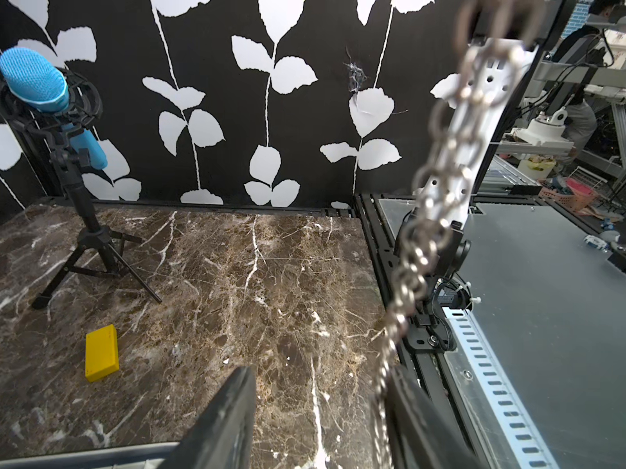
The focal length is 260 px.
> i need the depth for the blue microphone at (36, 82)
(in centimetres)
28.2 centimetres.
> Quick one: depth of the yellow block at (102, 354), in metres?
0.318 metres.
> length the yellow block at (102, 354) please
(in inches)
2.3 inches.
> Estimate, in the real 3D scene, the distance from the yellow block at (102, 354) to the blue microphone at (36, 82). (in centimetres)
29.5 centimetres.
